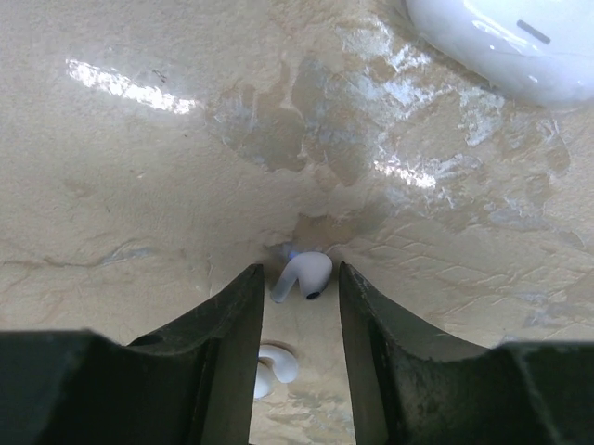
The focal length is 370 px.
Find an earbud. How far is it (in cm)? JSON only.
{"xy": [310, 268], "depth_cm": 14.5}
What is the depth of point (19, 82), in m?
0.114
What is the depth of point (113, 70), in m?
0.112
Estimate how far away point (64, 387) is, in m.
0.032
